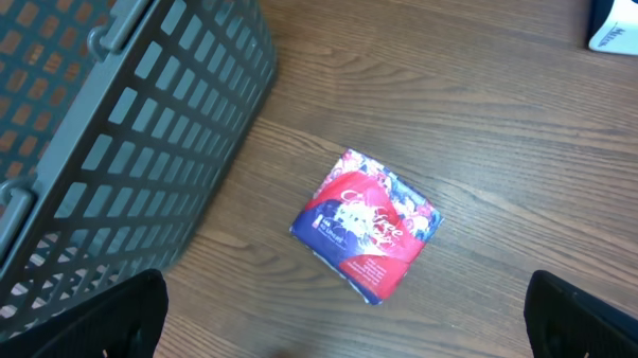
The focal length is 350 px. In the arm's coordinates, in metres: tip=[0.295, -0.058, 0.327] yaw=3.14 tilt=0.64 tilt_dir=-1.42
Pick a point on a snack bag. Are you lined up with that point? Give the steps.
Snack bag: pixel (366, 225)
Going straight down, the gripper lands at: (368, 244)
Error right in the picture ≈ -0.002 m
Error up in the picture ≈ 0.020 m
Picture right, in the arm's axes = (cos(yaw), sin(yaw)) = (cos(3.14), sin(3.14)) = (-1.000, 0.002)
Picture up, in the arm's axes = (-sin(yaw), cos(yaw)) = (-0.002, -1.000)
Move = error right * picture right + error up * picture up = -0.002 * (-1.000, 0.002) + 0.020 * (-0.002, -1.000) = (0.002, -0.020) m
Goal = tip + move = (0.295, -0.058) + (0.002, -0.020) = (0.297, -0.078) m
Distance to move = sqrt(0.002^2 + (-0.020)^2) = 0.02010 m
Lined up (within 0.02 m)? 0.02010 >= 0.02, so no
